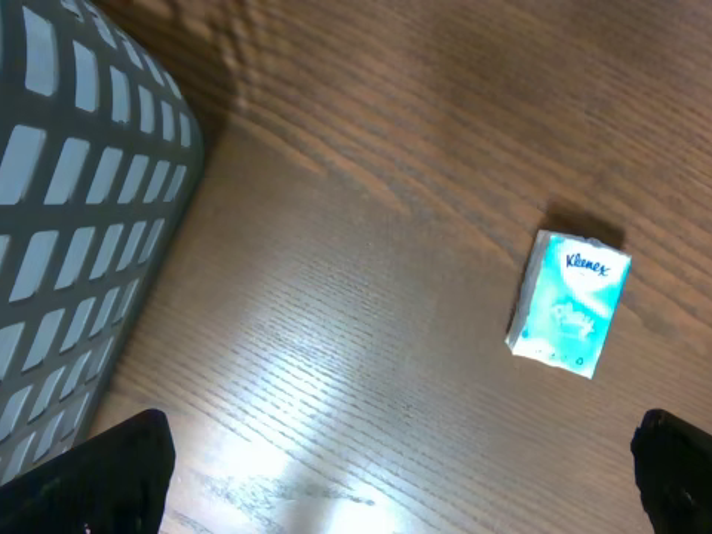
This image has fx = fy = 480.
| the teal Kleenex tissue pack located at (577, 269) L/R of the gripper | right |
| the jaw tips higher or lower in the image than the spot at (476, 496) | higher |
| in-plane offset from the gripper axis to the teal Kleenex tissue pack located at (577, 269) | right by 10.1 cm and down by 4.8 cm |
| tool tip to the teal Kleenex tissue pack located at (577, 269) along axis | 17.4 cm |
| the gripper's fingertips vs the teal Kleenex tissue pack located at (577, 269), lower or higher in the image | lower |
